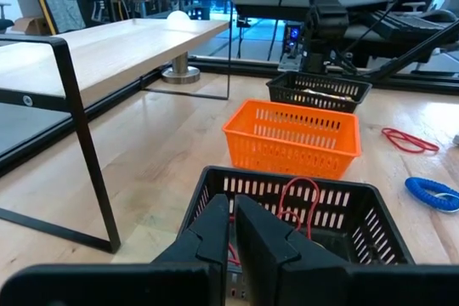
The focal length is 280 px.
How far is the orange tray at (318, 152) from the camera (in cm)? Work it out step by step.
Actual size ≈ 15.1 cm
Opposite edges: (223, 130), (360, 149)
Size in the image = sqrt((360 - 223)^2 + (149 - 130)^2) = 138 px
Distance from the camera = focal length * actual size / size in the image = 280 * 15.1 / 138 = 30.6 cm
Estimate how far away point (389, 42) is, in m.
0.79
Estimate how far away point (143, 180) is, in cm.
34.6
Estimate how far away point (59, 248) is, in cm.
25.9
